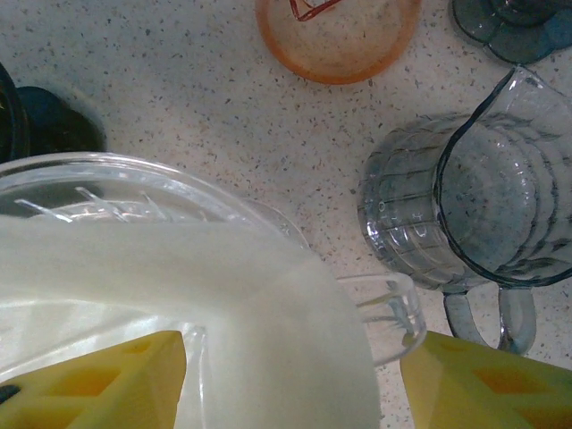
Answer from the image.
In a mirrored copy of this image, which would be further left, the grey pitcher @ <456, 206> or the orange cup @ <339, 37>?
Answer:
the grey pitcher
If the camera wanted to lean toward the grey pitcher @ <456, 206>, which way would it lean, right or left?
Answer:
right
